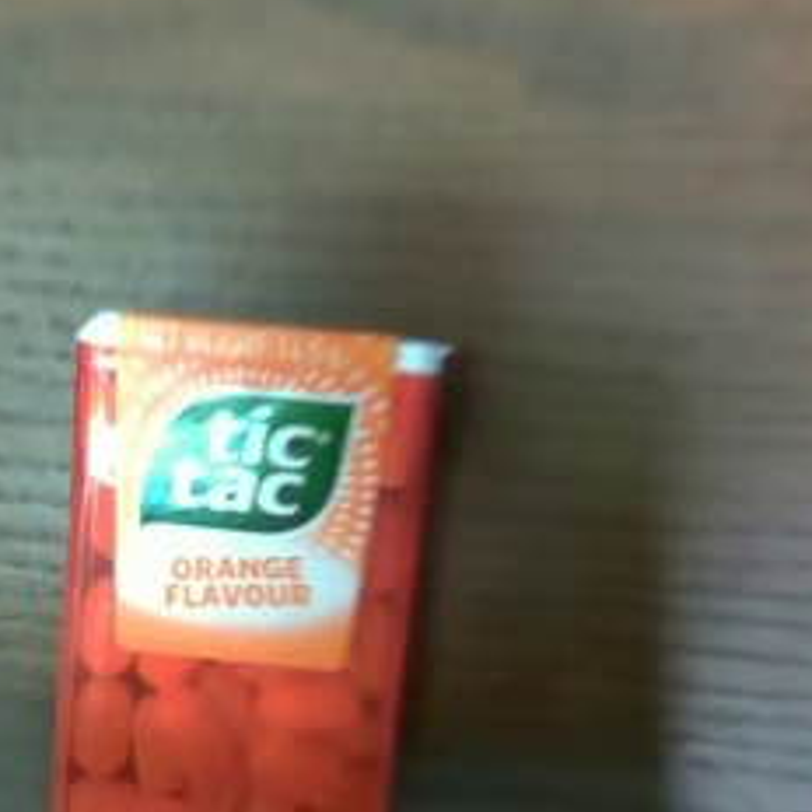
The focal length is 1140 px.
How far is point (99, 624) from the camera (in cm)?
12.2
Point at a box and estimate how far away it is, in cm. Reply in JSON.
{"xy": [250, 484], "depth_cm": 11.8}
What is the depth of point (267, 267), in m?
0.127
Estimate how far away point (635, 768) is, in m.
0.129
